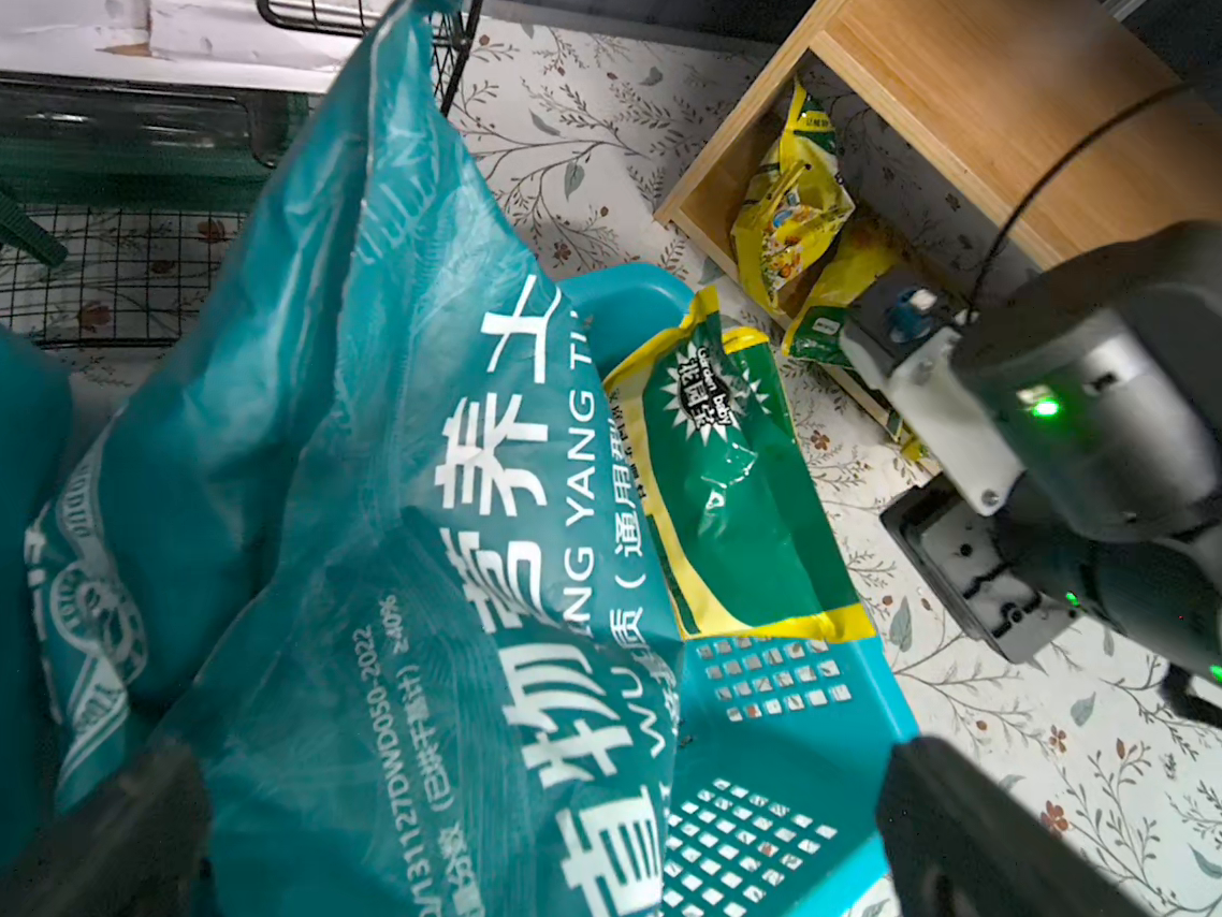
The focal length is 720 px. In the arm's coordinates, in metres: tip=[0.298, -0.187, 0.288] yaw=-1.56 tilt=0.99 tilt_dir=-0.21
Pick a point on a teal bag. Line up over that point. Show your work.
Teal bag: at (337, 557)
Spot straight below the gripper: (450, 775)
Offset right in the image ≈ -0.026 m
Offset up in the image ≈ 0.039 m
Image right, in the arm's axes = (cos(yaw), sin(yaw)) = (cos(-1.56), sin(-1.56)) = (0.011, -1.000)
Image up, in the arm's axes = (-sin(yaw), cos(yaw)) = (1.000, 0.011)
Move = offset right × image right + offset up × image up = -0.026 × (0.011, -1.000) + 0.039 × (1.000, 0.011) = (0.039, 0.026) m
Goal = tip + move = (0.298, -0.187) + (0.039, 0.026) = (0.337, -0.161) m
Distance to move = √(0.039² + 0.026²) = 0.047 m
Lined up before the move (within 0.02 m)? 0.047 ≥ 0.02, so no
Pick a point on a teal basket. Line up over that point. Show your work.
Teal basket: at (796, 718)
Spot straight below the gripper: (450, 775)
Offset right in the image ≈ 0.204 m
Offset up in the image ≈ 0.023 m
Image right, in the arm's axes = (cos(yaw), sin(yaw)) = (cos(-1.56), sin(-1.56)) = (0.011, -1.000)
Image up, in the arm's axes = (-sin(yaw), cos(yaw)) = (1.000, 0.011)
Move = offset right × image right + offset up × image up = 0.204 × (0.011, -1.000) + 0.023 × (1.000, 0.011) = (0.025, -0.204) m
Goal = tip + move = (0.298, -0.187) + (0.025, -0.204) = (0.323, -0.391) m
Distance to move = √(0.025² + (-0.204)²) = 0.206 m
Lined up before the move (within 0.02 m)? 0.206 ≥ 0.02, so no
